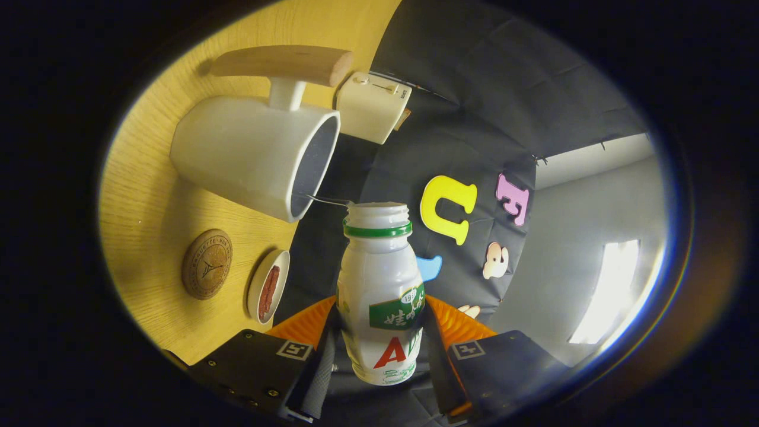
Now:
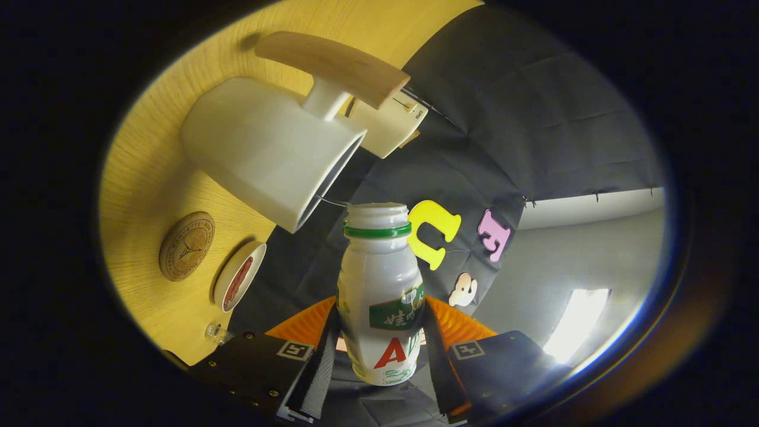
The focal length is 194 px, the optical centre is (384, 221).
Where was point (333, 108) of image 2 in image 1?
[294, 99]
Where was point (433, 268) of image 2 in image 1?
[459, 243]
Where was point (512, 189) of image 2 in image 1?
[520, 150]
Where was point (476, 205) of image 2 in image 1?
[488, 172]
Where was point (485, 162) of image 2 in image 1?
[486, 128]
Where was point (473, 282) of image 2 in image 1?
[503, 250]
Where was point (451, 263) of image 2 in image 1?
[477, 234]
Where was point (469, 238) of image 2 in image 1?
[489, 205]
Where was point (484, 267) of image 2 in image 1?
[511, 232]
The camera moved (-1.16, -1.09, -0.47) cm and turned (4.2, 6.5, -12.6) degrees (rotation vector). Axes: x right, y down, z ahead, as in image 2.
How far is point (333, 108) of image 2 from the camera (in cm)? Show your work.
In image 1: (294, 99)
Lens distortion: too large to triangulate
Depth ≈ 7.1 cm
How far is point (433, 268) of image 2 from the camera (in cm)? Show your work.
In image 1: (459, 243)
Lens distortion: too large to triangulate
Depth ≈ 98.5 cm
